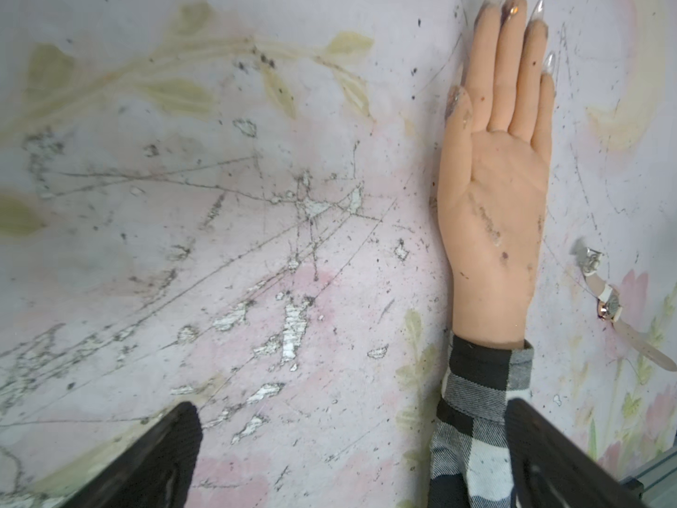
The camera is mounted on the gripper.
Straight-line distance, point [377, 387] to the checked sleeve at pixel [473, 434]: 63 millimetres.
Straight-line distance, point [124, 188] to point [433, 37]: 180 millimetres.
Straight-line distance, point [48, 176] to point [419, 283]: 190 millimetres.
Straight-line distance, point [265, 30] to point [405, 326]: 174 millimetres.
